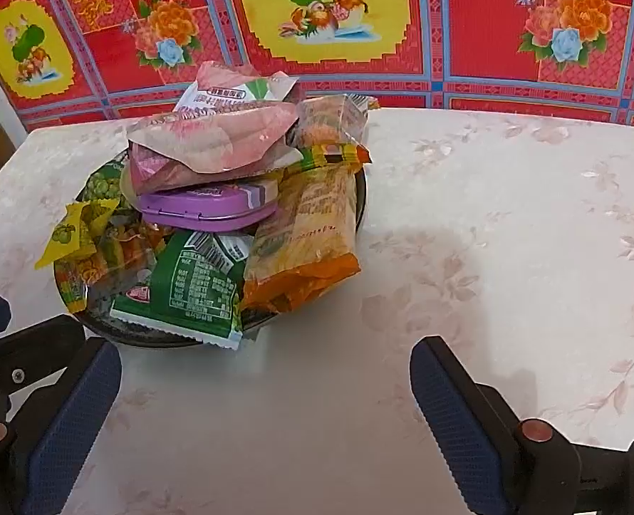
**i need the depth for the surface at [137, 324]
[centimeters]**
18.5 centimeters

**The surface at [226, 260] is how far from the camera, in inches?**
6.8 inches

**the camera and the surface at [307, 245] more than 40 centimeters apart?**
no

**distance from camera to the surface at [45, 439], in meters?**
0.066 meters

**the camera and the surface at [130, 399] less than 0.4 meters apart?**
yes

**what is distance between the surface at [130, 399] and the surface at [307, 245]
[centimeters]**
10.6 centimeters

